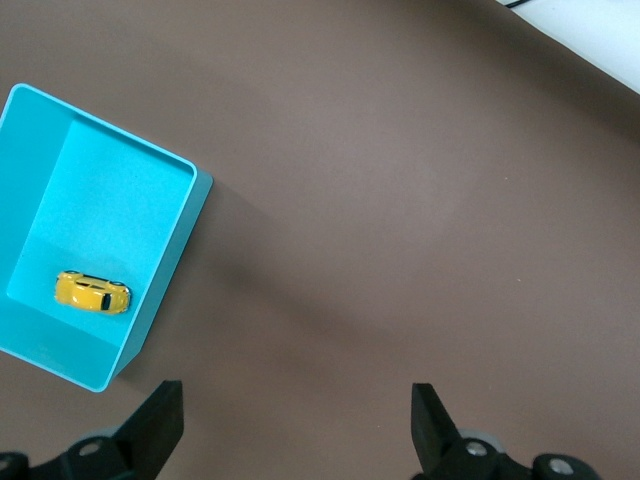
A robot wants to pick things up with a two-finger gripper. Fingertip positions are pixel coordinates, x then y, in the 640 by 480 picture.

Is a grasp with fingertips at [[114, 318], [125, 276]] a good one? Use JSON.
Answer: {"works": true}

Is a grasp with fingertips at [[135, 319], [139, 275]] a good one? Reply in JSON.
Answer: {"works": false, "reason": "misses"}

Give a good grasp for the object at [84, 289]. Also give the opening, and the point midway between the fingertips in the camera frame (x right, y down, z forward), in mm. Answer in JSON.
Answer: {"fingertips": [[90, 316], [104, 266]], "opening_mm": 82, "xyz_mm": [-336, 70, 573]}

